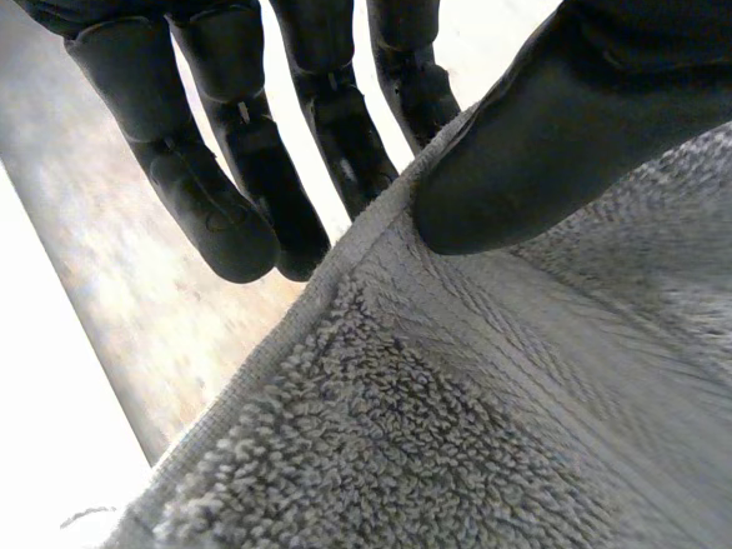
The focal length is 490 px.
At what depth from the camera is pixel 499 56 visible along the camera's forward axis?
2.221ft

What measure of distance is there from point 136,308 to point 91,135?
12.39 inches

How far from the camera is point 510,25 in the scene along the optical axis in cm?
68.6

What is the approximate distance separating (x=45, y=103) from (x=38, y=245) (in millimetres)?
265

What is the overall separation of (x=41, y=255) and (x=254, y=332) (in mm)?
365

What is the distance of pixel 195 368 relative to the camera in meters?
0.632

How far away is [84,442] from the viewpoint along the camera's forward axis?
0.596 metres

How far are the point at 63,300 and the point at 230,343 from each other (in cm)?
27.1

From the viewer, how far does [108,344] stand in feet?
2.204

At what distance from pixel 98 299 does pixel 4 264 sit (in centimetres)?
13.3

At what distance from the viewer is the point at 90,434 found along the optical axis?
1.984 ft

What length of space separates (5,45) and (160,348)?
669mm

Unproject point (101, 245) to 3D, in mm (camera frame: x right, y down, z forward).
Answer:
(-386, -42, 726)

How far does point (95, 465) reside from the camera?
58.5cm

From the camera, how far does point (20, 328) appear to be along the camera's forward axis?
25.35 inches

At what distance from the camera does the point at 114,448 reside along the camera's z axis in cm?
60.9

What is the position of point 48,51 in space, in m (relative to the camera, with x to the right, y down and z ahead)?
(-0.551, -0.386, 0.870)

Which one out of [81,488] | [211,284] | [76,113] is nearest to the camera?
[81,488]

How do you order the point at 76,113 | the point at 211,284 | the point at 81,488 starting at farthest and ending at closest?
the point at 76,113 → the point at 211,284 → the point at 81,488

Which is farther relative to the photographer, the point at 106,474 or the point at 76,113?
the point at 76,113

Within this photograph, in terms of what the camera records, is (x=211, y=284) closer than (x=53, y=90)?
Yes

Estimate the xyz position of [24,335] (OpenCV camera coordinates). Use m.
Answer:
(-0.441, 0.079, 0.640)
